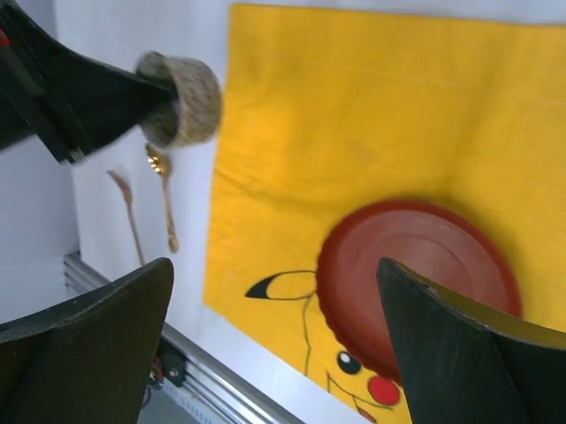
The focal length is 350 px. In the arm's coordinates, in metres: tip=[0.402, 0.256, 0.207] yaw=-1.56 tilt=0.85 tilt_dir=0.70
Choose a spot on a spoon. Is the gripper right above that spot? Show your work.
Spoon: at (160, 162)
Spot straight below the gripper: (402, 196)
Gap right in the picture ≈ -0.318 m
Gap up in the picture ≈ 0.007 m
Picture right, in the arm's axes = (cos(yaw), sin(yaw)) = (cos(-1.56), sin(-1.56)) = (0.011, -1.000)
Picture up, in the arm's axes = (-sin(yaw), cos(yaw)) = (1.000, 0.011)
Move = gap right × picture right + gap up × picture up = -0.318 × (0.011, -1.000) + 0.007 × (1.000, 0.011) = (0.004, 0.318) m
Target = tip + move = (0.402, 0.256) + (0.004, 0.318) = (0.406, 0.574) m
Distance to move = √(0.004² + 0.318²) = 0.318 m
Lined up (within 0.02 m)? 0.318 ≥ 0.02, so no
